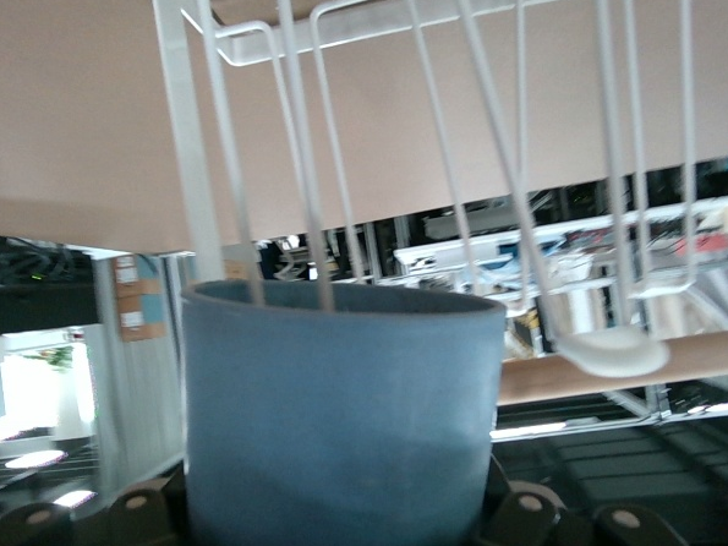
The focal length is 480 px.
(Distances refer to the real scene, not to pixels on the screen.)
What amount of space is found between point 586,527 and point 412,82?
0.935 ft

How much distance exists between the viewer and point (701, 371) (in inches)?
5.57

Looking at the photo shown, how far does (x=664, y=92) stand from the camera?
16.11 inches

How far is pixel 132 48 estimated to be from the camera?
0.236 m

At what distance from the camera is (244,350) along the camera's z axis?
85mm

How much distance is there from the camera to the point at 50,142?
0.331 m

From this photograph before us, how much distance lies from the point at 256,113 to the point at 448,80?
0.134 metres

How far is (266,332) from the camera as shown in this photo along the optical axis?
0.273ft

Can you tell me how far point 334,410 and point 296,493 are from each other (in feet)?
0.059

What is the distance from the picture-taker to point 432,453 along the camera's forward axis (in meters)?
0.090

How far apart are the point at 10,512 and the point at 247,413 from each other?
0.062 meters

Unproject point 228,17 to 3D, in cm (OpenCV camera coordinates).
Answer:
(-6.2, -11.6, 21.8)

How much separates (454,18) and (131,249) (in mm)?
698

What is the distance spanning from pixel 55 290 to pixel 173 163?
44.6 cm

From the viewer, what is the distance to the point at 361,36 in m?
0.241

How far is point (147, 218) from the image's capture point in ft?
1.934

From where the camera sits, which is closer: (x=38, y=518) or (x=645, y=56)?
(x=38, y=518)

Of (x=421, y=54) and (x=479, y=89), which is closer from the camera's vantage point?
(x=421, y=54)

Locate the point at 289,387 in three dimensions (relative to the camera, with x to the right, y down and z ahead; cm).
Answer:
(-1.3, 2.0, 8.4)

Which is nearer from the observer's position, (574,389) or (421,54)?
(574,389)

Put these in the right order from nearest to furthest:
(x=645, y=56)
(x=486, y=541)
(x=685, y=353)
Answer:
(x=486, y=541), (x=685, y=353), (x=645, y=56)

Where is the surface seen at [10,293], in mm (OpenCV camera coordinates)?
(-482, 28, 653)

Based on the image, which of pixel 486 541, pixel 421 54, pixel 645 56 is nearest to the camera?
pixel 486 541
